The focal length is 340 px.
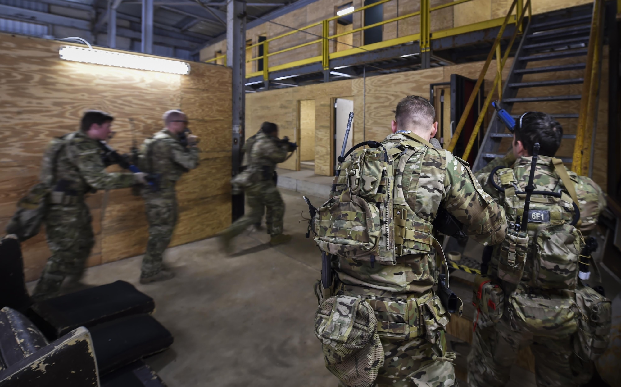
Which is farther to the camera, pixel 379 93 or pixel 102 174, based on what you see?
pixel 379 93

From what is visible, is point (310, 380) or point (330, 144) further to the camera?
point (330, 144)

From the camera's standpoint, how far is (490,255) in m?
2.17

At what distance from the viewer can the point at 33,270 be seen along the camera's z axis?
13.0ft

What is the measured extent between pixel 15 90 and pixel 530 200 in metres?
4.91

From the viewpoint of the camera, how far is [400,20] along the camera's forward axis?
9.55 meters

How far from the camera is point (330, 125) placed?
9344 millimetres

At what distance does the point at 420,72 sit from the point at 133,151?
5.20 metres

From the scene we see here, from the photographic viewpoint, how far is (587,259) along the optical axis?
2.02 metres

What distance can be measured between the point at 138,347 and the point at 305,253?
2840 millimetres

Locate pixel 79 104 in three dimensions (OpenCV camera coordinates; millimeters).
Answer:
(-2763, -1063, 4078)

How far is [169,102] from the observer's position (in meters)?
4.84

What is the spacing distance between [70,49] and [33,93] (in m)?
0.64

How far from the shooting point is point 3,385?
93 cm

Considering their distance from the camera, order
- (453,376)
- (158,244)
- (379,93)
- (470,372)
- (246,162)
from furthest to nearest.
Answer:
(379,93) → (246,162) → (158,244) → (470,372) → (453,376)

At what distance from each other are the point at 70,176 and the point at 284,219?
3980 mm

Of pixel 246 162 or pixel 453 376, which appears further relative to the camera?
pixel 246 162

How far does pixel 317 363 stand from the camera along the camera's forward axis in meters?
2.64

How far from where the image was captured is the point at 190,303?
3561mm

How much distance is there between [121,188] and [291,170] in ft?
25.6

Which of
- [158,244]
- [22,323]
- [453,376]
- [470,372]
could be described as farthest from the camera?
[158,244]

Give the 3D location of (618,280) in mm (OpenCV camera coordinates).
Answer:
(2305, 653, 2557)

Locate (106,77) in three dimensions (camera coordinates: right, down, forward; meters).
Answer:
(-2.55, -1.45, 4.27)
